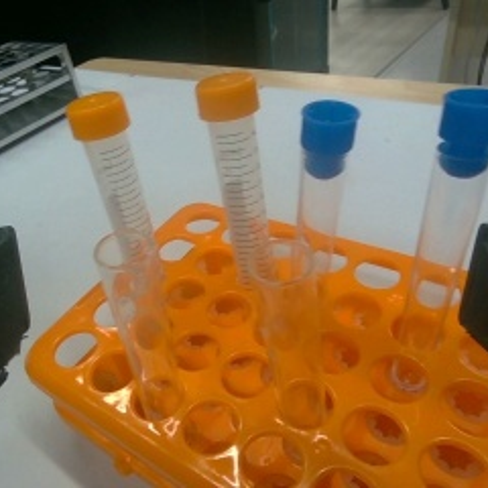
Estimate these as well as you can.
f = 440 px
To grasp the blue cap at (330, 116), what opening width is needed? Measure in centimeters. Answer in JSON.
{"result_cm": 1.5}
